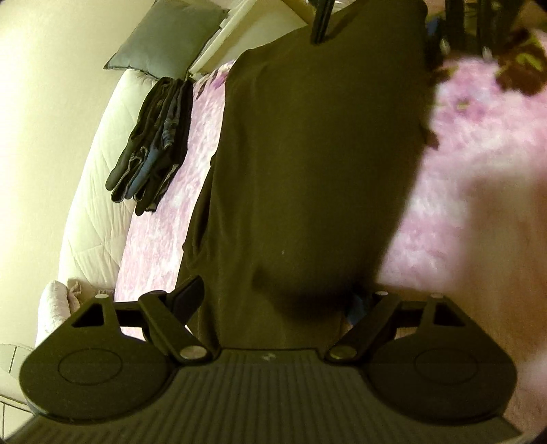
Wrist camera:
<question>Distance of point (137, 262) from the lens?</question>
<answer>The depth of point (137, 262) is 65.7 centimetres.</answer>
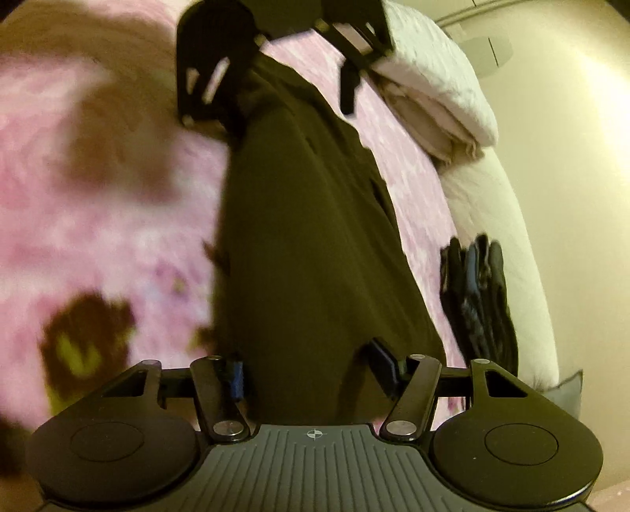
<question>Distance of point (440, 183) from the lens?</question>
<answer>The depth of point (440, 183) is 93.0 centimetres.</answer>
